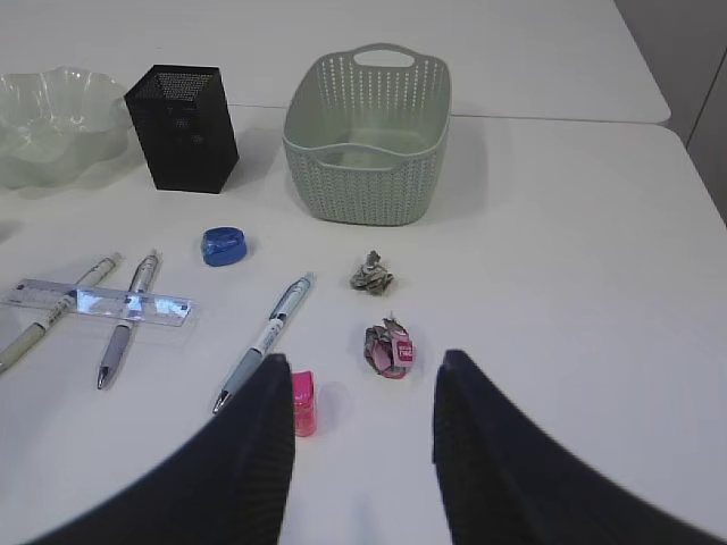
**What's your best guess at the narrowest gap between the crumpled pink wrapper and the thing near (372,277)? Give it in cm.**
~5.1cm

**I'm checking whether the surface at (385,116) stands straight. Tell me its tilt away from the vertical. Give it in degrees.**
~9 degrees

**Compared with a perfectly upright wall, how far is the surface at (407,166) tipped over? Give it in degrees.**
~12 degrees

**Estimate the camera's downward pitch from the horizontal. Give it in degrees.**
~45 degrees

